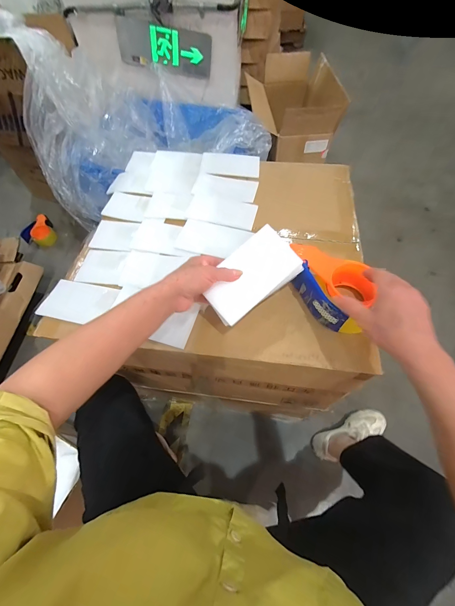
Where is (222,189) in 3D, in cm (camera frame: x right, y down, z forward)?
(-1.2, -26.2, 61.7)

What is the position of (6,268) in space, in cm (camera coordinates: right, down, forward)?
(-91.0, -14.4, 110.3)

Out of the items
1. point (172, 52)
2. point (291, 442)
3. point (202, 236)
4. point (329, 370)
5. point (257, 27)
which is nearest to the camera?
point (329, 370)

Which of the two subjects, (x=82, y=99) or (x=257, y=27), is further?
(x=257, y=27)

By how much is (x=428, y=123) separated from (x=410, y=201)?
0.945 m

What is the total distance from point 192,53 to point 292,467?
153.7 centimetres

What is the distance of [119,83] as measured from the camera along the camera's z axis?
105.2 centimetres

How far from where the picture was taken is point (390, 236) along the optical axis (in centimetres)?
128.3

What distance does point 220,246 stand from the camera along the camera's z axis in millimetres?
552

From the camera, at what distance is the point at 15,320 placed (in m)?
1.064

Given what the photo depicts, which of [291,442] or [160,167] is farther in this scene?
[291,442]

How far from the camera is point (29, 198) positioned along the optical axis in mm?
1510

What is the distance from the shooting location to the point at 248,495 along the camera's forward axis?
2.529 ft

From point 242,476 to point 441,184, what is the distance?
1800mm

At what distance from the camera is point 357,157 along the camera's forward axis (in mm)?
1597

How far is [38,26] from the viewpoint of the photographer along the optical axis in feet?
3.430

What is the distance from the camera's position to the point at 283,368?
0.416 metres

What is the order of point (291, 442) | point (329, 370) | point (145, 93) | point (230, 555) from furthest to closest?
point (145, 93), point (291, 442), point (329, 370), point (230, 555)

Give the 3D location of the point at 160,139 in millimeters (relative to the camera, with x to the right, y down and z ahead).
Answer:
(-291, -710, 1166)

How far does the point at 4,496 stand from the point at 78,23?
1549 millimetres

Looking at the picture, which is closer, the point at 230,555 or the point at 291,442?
the point at 230,555

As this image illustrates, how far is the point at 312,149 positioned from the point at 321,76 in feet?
1.564

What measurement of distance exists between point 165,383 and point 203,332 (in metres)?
0.281
